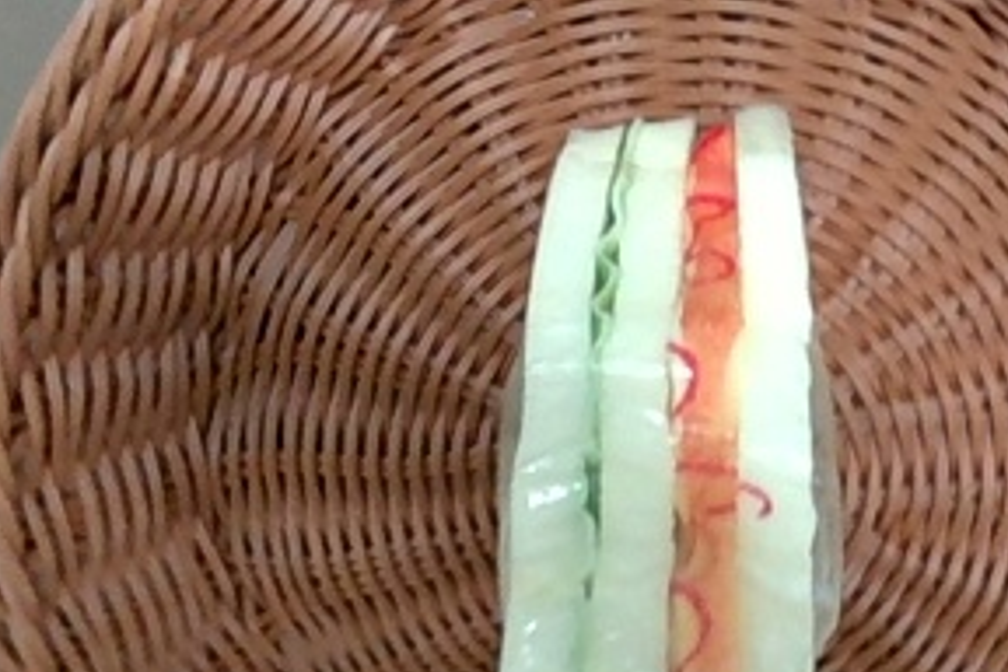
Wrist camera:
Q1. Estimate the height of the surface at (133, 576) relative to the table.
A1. 32 mm.

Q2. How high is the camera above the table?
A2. 307 mm.

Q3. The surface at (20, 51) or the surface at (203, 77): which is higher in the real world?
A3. The surface at (203, 77).

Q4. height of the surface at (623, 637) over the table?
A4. 115 mm.

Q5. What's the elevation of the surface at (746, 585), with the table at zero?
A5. 105 mm.

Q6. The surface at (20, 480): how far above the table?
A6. 49 mm.

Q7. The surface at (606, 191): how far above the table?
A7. 54 mm.

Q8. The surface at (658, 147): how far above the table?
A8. 47 mm.

